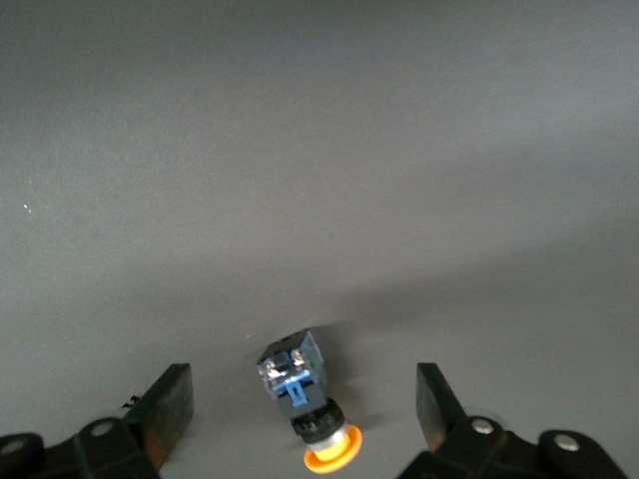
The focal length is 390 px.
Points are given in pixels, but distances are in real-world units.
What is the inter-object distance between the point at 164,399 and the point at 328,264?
140 millimetres

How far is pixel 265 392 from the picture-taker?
0.874 feet

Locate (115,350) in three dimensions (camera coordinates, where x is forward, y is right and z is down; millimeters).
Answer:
(265, -143, 76)

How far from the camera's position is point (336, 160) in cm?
23.7

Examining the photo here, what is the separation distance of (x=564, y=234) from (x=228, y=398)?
24.7 cm

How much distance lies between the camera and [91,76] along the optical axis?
0.233 meters

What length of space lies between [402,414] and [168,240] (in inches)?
7.75

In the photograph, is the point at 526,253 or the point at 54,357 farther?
the point at 54,357

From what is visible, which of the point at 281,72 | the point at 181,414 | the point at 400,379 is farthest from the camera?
the point at 400,379

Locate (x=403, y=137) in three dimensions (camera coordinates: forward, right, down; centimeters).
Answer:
(23.3, 4.9, -6.3)

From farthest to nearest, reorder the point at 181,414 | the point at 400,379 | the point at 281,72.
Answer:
the point at 400,379 > the point at 281,72 > the point at 181,414

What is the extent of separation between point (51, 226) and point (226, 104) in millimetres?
141

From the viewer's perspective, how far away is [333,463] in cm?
22.9

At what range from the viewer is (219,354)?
26.3 cm

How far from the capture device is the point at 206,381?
267 mm

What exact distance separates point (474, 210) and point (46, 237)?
27.8cm

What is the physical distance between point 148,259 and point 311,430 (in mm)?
150

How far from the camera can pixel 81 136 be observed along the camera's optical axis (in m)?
0.240

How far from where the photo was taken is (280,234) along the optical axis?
247 millimetres

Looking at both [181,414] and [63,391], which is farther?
[63,391]

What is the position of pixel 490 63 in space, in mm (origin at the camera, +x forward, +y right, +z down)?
(224, 98, -104)

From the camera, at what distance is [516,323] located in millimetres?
251

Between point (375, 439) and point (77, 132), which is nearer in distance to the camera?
point (77, 132)
